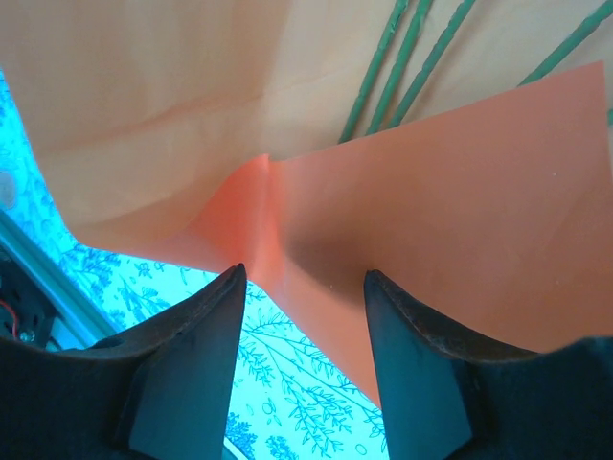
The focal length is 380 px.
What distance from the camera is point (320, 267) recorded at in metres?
0.203

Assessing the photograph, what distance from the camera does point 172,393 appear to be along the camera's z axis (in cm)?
7.2

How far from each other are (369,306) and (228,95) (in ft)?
0.490

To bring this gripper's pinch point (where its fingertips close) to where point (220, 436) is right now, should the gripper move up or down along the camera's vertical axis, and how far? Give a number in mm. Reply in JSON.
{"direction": "down", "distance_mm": 42}

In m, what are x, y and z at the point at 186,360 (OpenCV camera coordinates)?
(-0.026, 0.028, 0.079)

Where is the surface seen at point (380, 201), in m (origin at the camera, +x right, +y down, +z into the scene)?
(0.036, -0.013, 0.186)

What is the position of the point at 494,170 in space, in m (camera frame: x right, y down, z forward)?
(0.080, -0.025, 0.160)

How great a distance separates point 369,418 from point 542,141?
0.161 m

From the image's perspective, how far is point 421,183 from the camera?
0.175 m

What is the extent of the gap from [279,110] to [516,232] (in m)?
0.133

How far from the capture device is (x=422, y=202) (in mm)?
176

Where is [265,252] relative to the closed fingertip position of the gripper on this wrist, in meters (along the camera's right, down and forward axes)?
(-0.023, -0.005, 0.071)

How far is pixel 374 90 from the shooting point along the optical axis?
18.1cm

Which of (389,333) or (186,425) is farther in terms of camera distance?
(389,333)

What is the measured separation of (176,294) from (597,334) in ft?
0.775

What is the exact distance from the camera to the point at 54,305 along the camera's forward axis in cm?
33.6

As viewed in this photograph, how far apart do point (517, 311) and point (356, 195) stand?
0.089 m

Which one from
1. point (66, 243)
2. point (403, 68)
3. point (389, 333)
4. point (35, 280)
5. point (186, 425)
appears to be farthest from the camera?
point (35, 280)

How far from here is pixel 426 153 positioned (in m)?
0.173

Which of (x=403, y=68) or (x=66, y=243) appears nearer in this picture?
(x=403, y=68)

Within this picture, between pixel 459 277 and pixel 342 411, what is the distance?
0.103 m

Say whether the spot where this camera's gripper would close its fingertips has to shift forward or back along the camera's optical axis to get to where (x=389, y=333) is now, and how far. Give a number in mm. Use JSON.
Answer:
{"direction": "back", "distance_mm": 42}

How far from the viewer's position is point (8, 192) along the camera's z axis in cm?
35.0

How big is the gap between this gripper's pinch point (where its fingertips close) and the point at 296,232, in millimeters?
60

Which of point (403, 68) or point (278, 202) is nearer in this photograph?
point (403, 68)

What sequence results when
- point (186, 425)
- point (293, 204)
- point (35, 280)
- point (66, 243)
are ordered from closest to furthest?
1. point (186, 425)
2. point (293, 204)
3. point (66, 243)
4. point (35, 280)

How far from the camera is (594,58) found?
14.1cm
